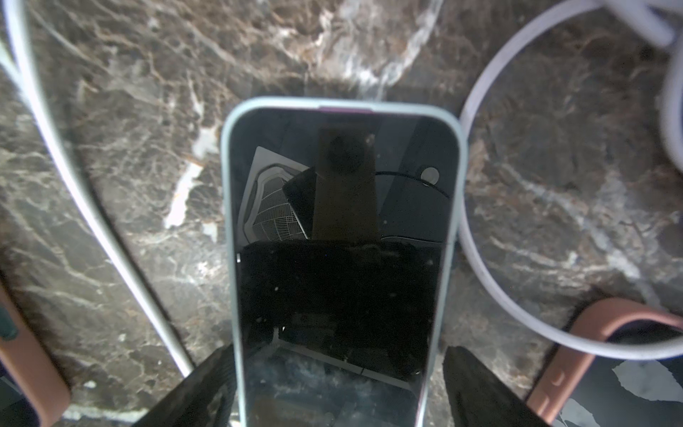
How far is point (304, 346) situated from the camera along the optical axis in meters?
0.086

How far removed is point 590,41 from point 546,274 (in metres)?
0.071

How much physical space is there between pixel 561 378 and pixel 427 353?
56 mm

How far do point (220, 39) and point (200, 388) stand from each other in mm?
100

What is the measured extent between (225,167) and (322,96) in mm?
39

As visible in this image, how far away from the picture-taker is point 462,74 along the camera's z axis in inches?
2.94

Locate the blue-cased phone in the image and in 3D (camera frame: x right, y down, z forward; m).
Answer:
[339,222], at (0.001, 0.001, 0.079)

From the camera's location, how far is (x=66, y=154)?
0.086 m

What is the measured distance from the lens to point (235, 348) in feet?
0.287

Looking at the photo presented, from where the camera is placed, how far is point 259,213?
81 mm

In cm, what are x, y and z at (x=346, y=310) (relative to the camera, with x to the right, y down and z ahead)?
(0.3, 3.0, 8.3)

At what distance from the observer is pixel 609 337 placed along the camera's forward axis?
8.6cm

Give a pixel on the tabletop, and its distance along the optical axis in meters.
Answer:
(110, 184), 0.088 meters

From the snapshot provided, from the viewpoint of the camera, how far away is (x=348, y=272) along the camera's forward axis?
0.264 feet

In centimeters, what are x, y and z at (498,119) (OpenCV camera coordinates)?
(5.2, -3.0, 7.7)

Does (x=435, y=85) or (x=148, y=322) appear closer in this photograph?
(x=435, y=85)

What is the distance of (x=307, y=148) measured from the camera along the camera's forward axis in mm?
78

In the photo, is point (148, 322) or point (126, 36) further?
point (148, 322)
